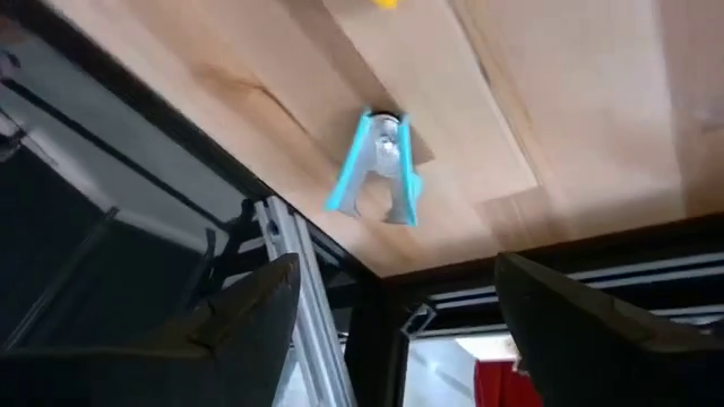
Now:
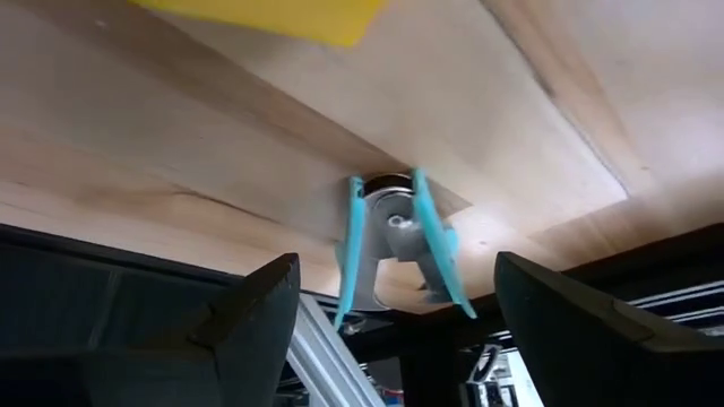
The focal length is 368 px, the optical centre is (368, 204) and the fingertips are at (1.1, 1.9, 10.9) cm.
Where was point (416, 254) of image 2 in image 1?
[390, 174]
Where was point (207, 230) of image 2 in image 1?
[261, 126]
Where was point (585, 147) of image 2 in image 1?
[509, 131]
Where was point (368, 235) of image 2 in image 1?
[363, 151]
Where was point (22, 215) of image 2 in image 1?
[150, 70]
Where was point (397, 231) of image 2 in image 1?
[383, 151]
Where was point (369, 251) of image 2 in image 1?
[361, 165]
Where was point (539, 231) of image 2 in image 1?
[479, 201]
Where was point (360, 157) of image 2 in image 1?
[373, 93]
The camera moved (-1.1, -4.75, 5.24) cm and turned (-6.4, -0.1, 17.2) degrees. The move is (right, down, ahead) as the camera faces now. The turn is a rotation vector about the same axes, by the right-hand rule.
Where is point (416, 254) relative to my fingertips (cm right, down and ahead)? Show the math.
Match in image 1: (390, 174)
Lens distortion: small
Without the rotation = (390, 174) rotated by (6.4, 0.1, -17.2) degrees = (375, 127)
Parallax in y = 127 - 254 = -127 px
Pixels from centre = 127 - 204 = -77 px
Depth = (focal length * move down - pixels from centre * move ahead) / parallax = (368 * (-4.75) - (-77) * 5.24) / (-127) = (-1748 - (-403.48)) / (-127) = -1344.52 / (-127) = 10.6 cm
Right of the camera = (x - centre x) * depth / focal length = (416 - 368) * 10.6 / 368 = 1.4 cm
Down from the camera = (y - centre y) * depth / focal length = (254 - 204) * 10.6 / 368 = 1.4 cm
Offset = (right, down, depth) - fingertips = (1.4, 1.4, 10.6) - (1.1, 1.9, 10.9) = (0.3, -0.5, -0.3) cm
If I closed now, would that point be between the fingertips? yes
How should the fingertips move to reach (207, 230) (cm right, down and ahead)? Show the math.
Match in image 1: (261, 126)
Lens distortion: small
Without the rotation = (261, 126) rotated by (6.4, 0.1, -17.2) degrees = (234, 119)
Parallax in y = 119 - 230 = -111 px
Pixels from centre = 119 - 204 = -85 px
Depth = (focal length * move down - pixels from centre * move ahead) / parallax = (368 * (-4.75) - (-85) * 5.24) / (-111) = (-1748 - (-445.4)) / (-111) = -1302.6 / (-111) = 11.7 cm
Right of the camera = (x - centre x) * depth / focal length = (207 - 368) * 11.7 / 368 = -5.1 cm
Down from the camera = (y - centre y) * depth / focal length = (230 - 204) * 11.7 / 368 = 0.8 cm
Offset = (right, down, depth) - fingertips = (-5.1, 0.8, 11.7) - (1.1, 1.9, 10.9) = (-6.2, -1.1, 0.8) cm
If I closed now, would that point be between the fingertips? no
